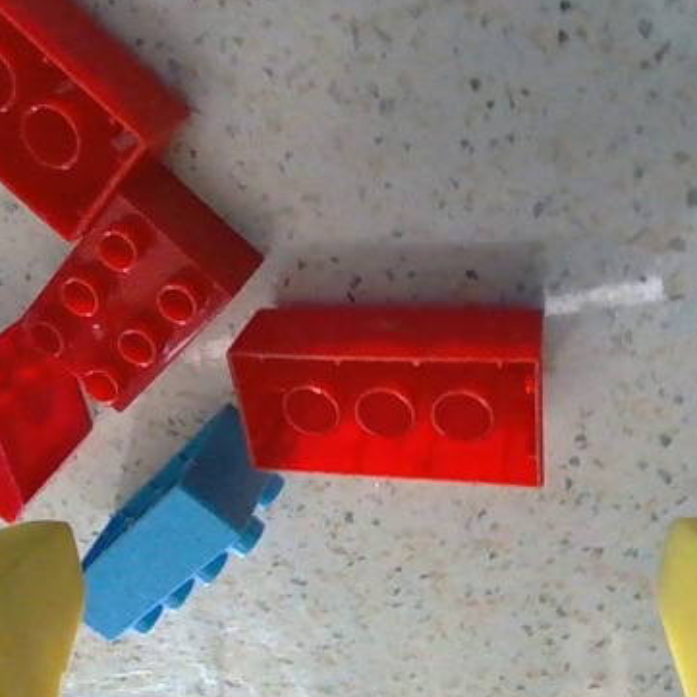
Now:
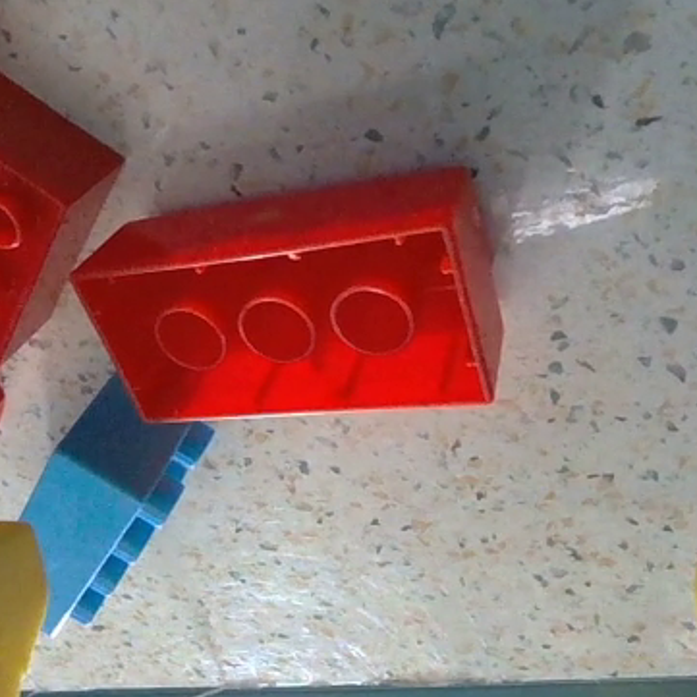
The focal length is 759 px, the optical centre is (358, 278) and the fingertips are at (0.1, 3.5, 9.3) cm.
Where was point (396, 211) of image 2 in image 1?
[500, 341]
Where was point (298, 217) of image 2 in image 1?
[421, 333]
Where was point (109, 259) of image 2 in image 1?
[259, 342]
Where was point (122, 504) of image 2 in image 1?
[221, 537]
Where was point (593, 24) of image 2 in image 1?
[649, 227]
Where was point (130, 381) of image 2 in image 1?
[251, 436]
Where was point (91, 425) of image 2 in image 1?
[202, 466]
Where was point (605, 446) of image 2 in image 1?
[600, 527]
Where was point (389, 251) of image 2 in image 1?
[489, 369]
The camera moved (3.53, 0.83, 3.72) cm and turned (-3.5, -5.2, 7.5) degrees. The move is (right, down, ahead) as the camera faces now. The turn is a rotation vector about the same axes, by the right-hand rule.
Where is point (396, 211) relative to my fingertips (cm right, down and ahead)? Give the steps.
Match in image 1: (500, 341)
Lens distortion: small
Without the rotation = (500, 341) rotated by (3.5, 5.2, -7.5) degrees = (576, 271)
Shift in x = 576 − 396 = 180 px
Pixels from centre = 576 − 358 = 218 px
Depth = (focal length × move right − pixels from centre × move ahead) ÷ shift = (759 × 3.53 − 218 × 3.72) ÷ 180 = (2679.27 − 810.96) ÷ 180 = 1868.31 ÷ 180 = 10.4 cm
Right of the camera = (x − centre x) × depth ÷ focal length = (396 − 358) × 10.4 ÷ 759 = 0.5 cm
Down from the camera = (y − centre y) × depth ÷ focal length = (211 − 278) × 10.4 ÷ 759 = -0.9 cm
Offset = (right, down, depth) − fingertips = (0.5, -0.9, 10.4) − (0.1, 3.5, 9.3) = (0.4, -4.4, 1.1) cm
Between the fingers? no
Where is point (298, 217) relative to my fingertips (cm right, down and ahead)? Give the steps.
Match in image 1: (421, 333)
Lens distortion: small
Without the rotation = (421, 333) rotated by (3.5, 5.2, -7.5) degrees = (494, 274)
Shift in x = 494 − 298 = 196 px
Pixels from centre = 494 − 358 = 136 px
Depth = (focal length × move right − pixels from centre × move ahead) ÷ shift = (759 × 3.53 − 136 × 3.72) ÷ 196 = (2679.27 − 505.92) ÷ 196 = 2173.35 ÷ 196 = 11.1 cm
Right of the camera = (x − centre x) × depth ÷ focal length = (298 − 358) × 11.1 ÷ 759 = -0.9 cm
Down from the camera = (y − centre y) × depth ÷ focal length = (217 − 278) × 11.1 ÷ 759 = -0.9 cm
Offset = (right, down, depth) − fingertips = (-0.9, -0.9, 11.1) − (0.1, 3.5, 9.3) = (-1.0, -4.4, 1.8) cm
Between the fingers? no
